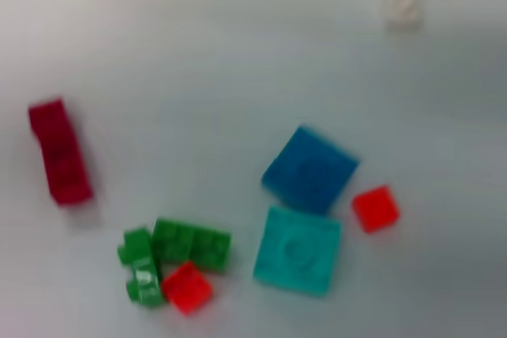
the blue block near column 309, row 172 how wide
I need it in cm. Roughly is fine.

Around 3 centimetres across.

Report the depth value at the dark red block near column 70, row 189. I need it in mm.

Estimated at 239 millimetres.

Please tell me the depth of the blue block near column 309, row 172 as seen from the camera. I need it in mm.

Depth: 247 millimetres.

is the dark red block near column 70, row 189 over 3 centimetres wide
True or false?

False.

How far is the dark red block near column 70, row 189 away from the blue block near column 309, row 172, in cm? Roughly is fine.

Straight line: 10 centimetres.

